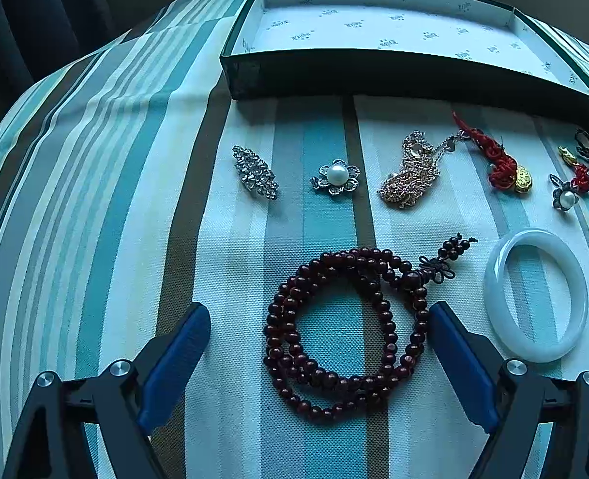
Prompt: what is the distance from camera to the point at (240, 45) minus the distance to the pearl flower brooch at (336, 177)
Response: Just about 4.6 cm.

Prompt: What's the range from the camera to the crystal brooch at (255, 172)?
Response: Depth: 14.6 cm.

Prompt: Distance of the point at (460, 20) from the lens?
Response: 24.5 cm, roughly.

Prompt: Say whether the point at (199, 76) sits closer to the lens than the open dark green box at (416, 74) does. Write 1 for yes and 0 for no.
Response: 0

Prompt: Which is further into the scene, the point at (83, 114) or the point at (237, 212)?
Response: My answer is the point at (83, 114).

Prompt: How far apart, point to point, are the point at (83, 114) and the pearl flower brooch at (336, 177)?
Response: They're about 24.2 cm apart.

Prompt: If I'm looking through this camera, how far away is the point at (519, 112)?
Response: Approximately 16.7 cm.

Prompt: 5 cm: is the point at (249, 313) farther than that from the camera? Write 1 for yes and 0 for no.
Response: 1

